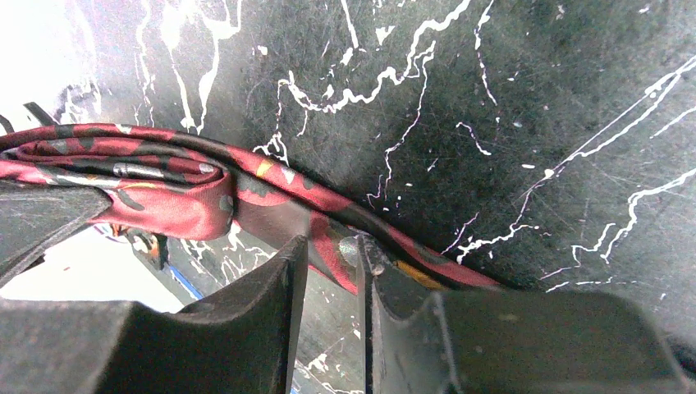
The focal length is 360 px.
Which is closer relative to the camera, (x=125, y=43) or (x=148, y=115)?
(x=125, y=43)

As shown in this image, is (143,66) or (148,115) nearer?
(143,66)

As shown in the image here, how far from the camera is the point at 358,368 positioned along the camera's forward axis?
0.22 m

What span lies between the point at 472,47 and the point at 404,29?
20 mm

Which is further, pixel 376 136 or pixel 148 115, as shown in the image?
pixel 148 115

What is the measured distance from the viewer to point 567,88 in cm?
8.5

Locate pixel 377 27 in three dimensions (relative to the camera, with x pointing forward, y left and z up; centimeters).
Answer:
(10.4, -0.9, 5.1)

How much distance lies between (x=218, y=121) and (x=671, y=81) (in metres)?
0.17

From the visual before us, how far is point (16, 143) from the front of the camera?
0.14 m

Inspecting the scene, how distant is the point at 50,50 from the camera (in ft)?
0.81

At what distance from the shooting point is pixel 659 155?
81mm

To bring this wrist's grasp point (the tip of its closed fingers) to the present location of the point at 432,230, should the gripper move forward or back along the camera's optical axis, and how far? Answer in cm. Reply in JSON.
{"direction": "back", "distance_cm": 1.8}

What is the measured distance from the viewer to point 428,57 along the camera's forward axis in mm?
100

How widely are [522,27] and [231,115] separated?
126 millimetres

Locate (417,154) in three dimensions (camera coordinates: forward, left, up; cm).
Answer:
(11.8, -2.3, 1.5)

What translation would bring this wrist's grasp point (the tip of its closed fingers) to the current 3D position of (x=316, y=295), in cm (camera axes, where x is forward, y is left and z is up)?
(5.6, 1.1, -3.7)

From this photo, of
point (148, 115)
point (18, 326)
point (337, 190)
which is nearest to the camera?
point (18, 326)

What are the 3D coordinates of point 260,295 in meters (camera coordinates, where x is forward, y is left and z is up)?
(0.084, 0.021, -0.022)

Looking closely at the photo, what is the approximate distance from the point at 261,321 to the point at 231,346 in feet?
0.07

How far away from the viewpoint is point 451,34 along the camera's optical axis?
9.3 centimetres

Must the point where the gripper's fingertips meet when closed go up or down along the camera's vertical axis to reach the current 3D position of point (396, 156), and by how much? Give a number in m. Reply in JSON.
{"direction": "up", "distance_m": 0.033}

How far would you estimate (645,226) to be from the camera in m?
0.09

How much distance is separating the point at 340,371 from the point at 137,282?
0.35 m

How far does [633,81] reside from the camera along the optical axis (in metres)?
0.08

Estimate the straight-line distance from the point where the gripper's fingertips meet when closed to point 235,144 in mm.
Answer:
71

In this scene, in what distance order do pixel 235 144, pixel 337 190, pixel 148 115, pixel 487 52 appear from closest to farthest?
pixel 487 52 → pixel 337 190 → pixel 235 144 → pixel 148 115

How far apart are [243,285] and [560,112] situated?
0.09 m
